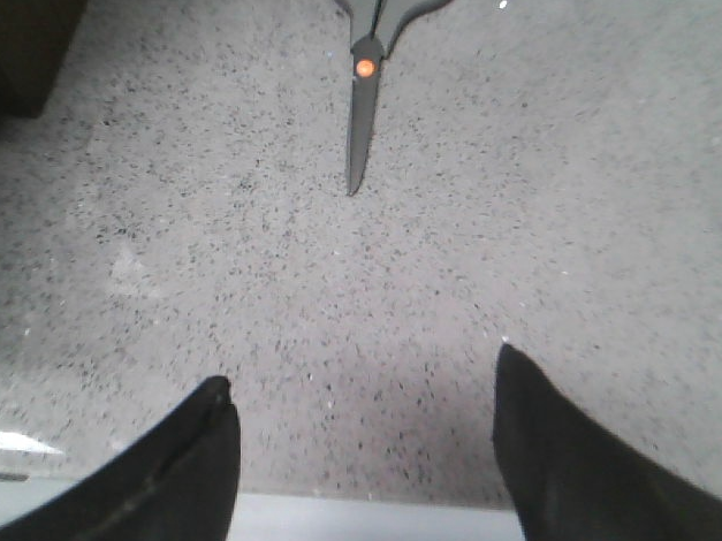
Operator: Along the viewing direction, how far away is the spot at pixel x=416, y=304? (in cm) Answer in JSON.
Robot: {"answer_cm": 28.1}
Operator: Depth to the spot at pixel x=157, y=396, please. (in cm) Answer in JSON.
Robot: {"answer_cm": 25.4}
Operator: What's the z-distance of the spot at pixel x=477, y=447 from the camera? (in cm) Answer in JSON.
Robot: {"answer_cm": 25.9}
Operator: Which is further off, the spot at pixel x=559, y=92 or the spot at pixel x=691, y=385? Answer in JSON.
Robot: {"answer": "spot at pixel x=559, y=92"}
Operator: What distance separates the spot at pixel x=332, y=442 from the spot at pixel x=416, y=304? (in cm) Answer in JSON.
Robot: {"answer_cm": 7.7}
